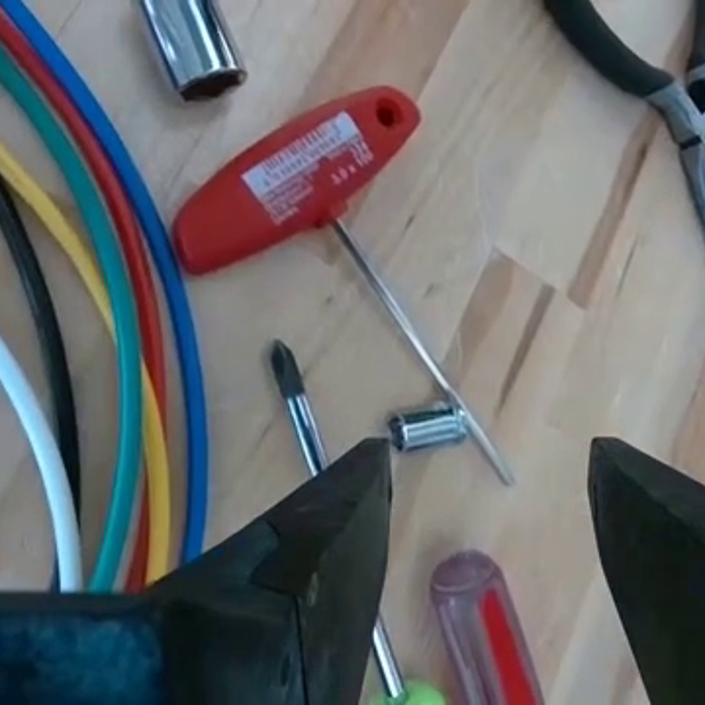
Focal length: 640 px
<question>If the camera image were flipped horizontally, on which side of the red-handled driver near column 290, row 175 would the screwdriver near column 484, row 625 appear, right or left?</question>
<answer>left</answer>
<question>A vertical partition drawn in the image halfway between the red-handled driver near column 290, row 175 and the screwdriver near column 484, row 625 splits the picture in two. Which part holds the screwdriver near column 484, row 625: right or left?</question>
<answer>right</answer>
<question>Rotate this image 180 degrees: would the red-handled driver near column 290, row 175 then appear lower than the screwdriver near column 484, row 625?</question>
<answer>yes</answer>
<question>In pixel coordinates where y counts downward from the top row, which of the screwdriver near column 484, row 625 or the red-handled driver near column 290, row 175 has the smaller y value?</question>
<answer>the red-handled driver</answer>
